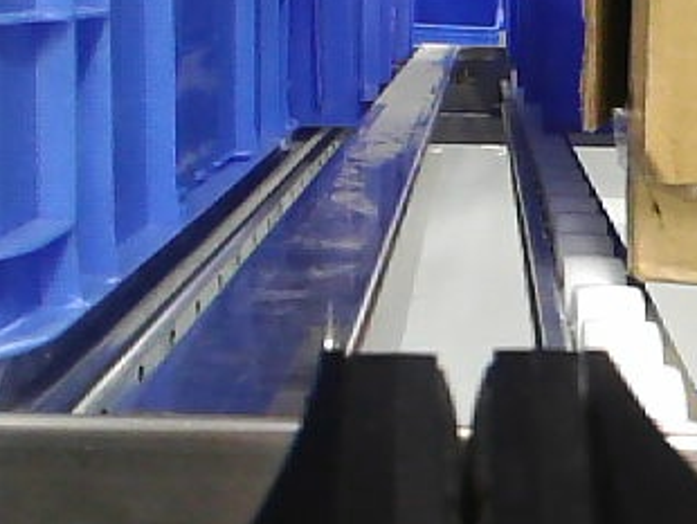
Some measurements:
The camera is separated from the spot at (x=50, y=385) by 30.4 cm.
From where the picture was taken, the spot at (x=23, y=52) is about 27.6 cm away.
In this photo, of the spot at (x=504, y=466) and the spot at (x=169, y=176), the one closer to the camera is the spot at (x=504, y=466).
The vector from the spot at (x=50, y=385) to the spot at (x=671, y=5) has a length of 20.5 cm.
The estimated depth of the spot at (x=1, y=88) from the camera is 27.0 cm.
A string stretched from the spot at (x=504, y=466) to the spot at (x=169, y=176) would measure 30.1 cm.
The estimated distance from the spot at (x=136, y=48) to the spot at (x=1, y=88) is 8.4 cm.
